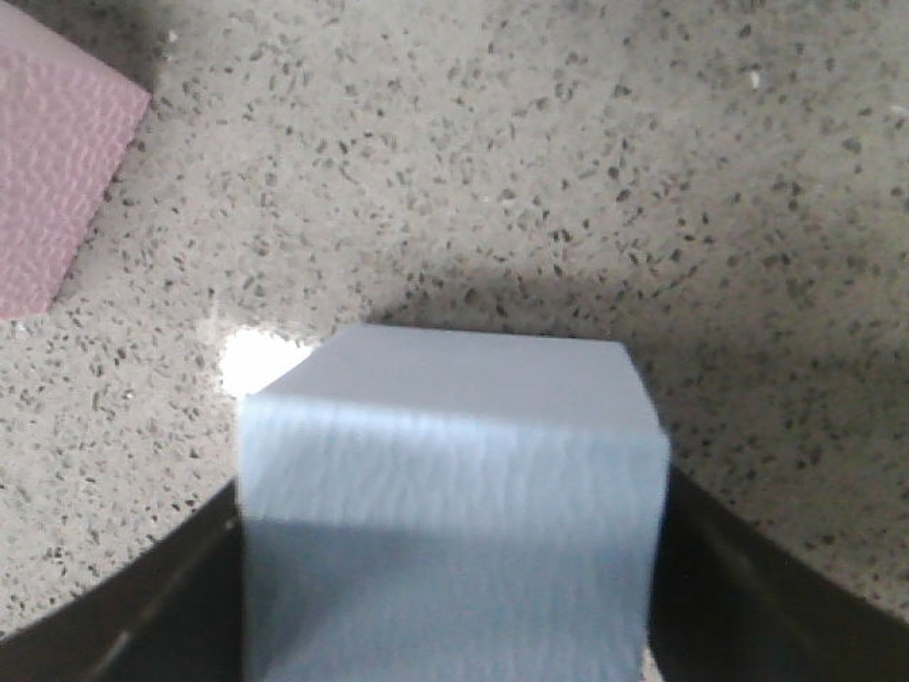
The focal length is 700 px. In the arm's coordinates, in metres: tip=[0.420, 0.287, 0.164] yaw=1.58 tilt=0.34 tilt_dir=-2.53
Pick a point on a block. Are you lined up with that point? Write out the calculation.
Block: at (448, 485)
Going straight down, the gripper lands at: (468, 516)
Error right in the picture ~ 0.001 m
Error up in the picture ~ 0.011 m
Picture right, in the arm's axes = (cos(yaw), sin(yaw)) = (cos(1.58), sin(1.58)) = (-0.009, 1.000)
Picture up, in the arm's axes = (-sin(yaw), cos(yaw)) = (-1.000, -0.009)
Move = error right * picture right + error up * picture up = 0.001 * (-0.009, 1.000) + 0.011 * (-1.000, -0.009) = (-0.011, 0.001) m
Target = tip + move = (0.420, 0.287) + (-0.011, 0.001) = (0.409, 0.288) m
Distance to move = sqrt((-0.011)**2 + 0.001**2) = 0.011 m
Lined up (within 0.02 m)? 0.011 < 0.02, so yes
